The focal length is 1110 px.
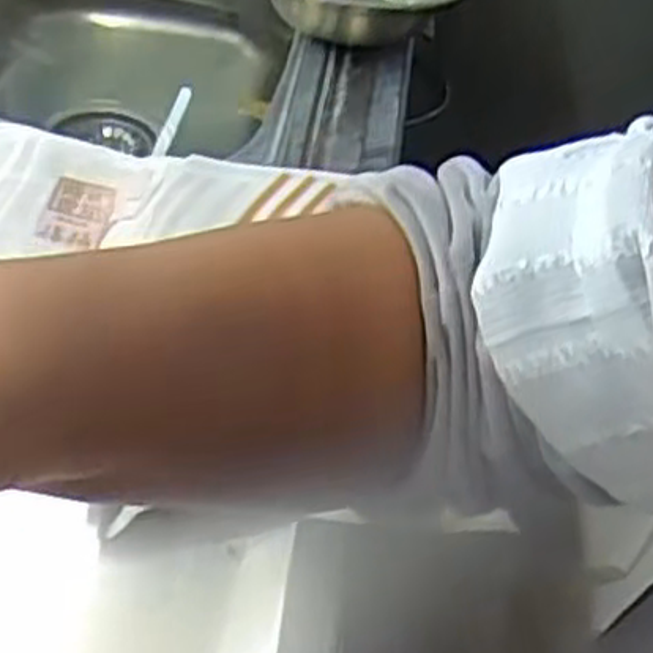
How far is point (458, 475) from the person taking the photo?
32.9 centimetres

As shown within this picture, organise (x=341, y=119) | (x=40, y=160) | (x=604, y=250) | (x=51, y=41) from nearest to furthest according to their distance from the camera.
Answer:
(x=604, y=250) → (x=40, y=160) → (x=341, y=119) → (x=51, y=41)

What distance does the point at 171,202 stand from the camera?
2.000 ft

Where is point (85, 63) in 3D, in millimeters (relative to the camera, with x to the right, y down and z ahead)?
(-189, -206, 867)

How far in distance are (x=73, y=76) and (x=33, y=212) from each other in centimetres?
30.1

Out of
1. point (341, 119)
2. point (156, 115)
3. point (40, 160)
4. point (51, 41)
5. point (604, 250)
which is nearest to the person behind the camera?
point (604, 250)

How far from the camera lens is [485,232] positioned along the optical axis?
1.058 ft

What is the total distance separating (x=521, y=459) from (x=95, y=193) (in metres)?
0.350

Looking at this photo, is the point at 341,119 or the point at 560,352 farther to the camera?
the point at 341,119

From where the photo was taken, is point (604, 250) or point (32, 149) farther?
point (32, 149)

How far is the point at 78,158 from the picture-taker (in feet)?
2.056

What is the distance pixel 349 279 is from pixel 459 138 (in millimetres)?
2115

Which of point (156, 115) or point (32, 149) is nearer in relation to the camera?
point (32, 149)

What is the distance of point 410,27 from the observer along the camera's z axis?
808 millimetres

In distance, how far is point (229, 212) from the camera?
621 millimetres

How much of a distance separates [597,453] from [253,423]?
0.099 m

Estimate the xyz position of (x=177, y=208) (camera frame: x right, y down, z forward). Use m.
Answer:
(-0.082, -0.065, 0.609)

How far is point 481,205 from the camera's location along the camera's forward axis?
328 millimetres

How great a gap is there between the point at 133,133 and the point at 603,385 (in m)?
0.610

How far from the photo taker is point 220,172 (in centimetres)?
64.8

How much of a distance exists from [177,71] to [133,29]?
2.82 inches

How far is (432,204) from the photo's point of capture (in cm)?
33.2

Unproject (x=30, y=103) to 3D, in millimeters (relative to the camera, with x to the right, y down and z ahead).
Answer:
(-225, -170, 835)
